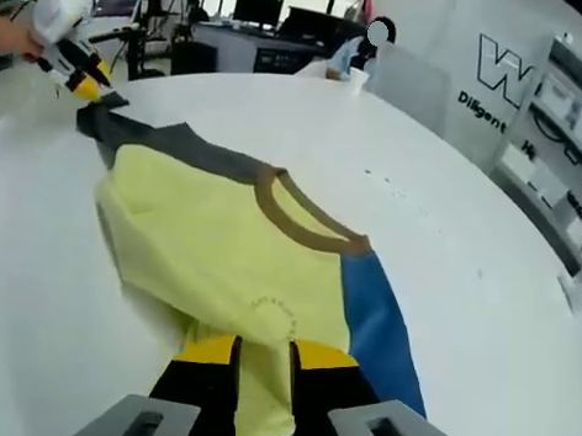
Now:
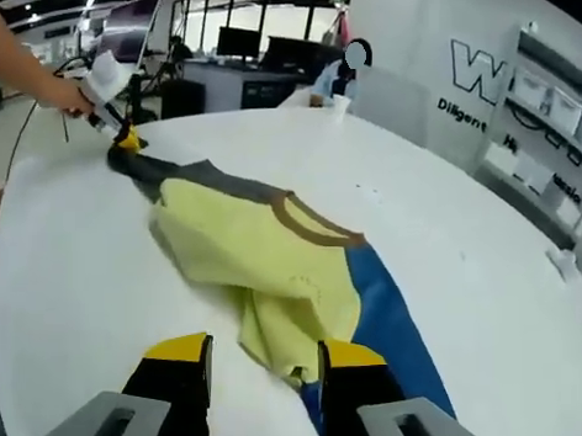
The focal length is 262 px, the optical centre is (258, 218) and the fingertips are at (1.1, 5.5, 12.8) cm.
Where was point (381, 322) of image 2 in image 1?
[375, 367]
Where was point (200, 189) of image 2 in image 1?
[165, 160]
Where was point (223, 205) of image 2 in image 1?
[190, 183]
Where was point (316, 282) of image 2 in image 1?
[292, 307]
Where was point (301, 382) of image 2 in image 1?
out of view
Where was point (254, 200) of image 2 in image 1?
[234, 178]
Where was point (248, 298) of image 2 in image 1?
[191, 334]
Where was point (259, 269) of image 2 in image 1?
[214, 286]
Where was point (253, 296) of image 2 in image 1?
[197, 330]
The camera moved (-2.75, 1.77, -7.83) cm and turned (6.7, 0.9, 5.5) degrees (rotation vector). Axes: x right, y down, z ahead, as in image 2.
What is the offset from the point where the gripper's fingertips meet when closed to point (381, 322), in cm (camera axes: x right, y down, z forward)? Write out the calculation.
In image 1: (375, 367)
Lens distortion: too large to triangulate
Depth ≈ 22.5 cm
Right of the camera ≈ 12.2 cm
Down from the camera ≈ 10.3 cm
From the fingertips = (right, down, depth) − fingertips = (12.2, 10.3, 22.5) − (1.1, 5.5, 12.8) = (11.1, 4.8, 9.7) cm
If I closed now, would that point be between the fingertips? no
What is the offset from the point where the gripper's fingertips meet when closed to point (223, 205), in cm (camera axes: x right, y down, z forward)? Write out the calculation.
In image 1: (190, 183)
Lens distortion: small
Corrected for the turn = (190, 183) rotated by (-6.7, -0.9, -5.5) degrees = (185, 221)
Shift in x = 185 − 223 = -38 px
Pixels from centre = 185 − 258 = -73 px
Depth = (focal length × move right − pixels from centre × move ahead) / shift = (262 × (-2.75) − (-73) × (-7.83)) / (-38) = (-720.5 − 571.59) / (-38) = -1292.09 / (-38) = 34.0 cm
Right of the camera = (x − centre x) × depth / focal length = (223 − 258) × 34.0 / 262 = -4.5 cm
Down from the camera = (y − centre y) × depth / focal length = (205 − 218) × 34.0 / 262 = -1.7 cm
From the fingertips = (right, down, depth) − fingertips = (-4.5, -1.7, 34.0) − (1.1, 5.5, 12.8) = (-5.6, -7.2, 21.2) cm
If I closed now, would that point be between the fingertips? no
